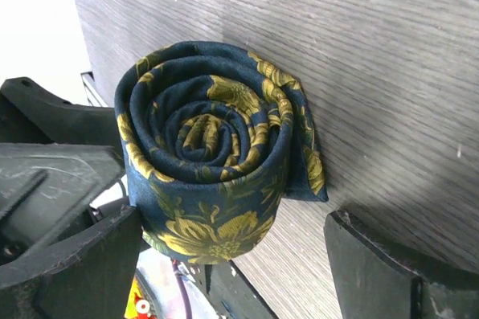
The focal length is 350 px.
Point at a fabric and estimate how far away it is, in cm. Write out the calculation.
Location: (216, 128)
Opposite edges: (197, 42), (240, 254)
Size in pixels = √((240 − 197)² + (254 − 42)²) = 216 px
True size ≈ 9.2 cm
Distance from the camera = focal length × true size / size in pixels = 350 × 9.2 / 216 = 14.9 cm
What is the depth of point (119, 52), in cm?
33.7
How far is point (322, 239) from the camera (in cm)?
16.4
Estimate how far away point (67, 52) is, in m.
0.528
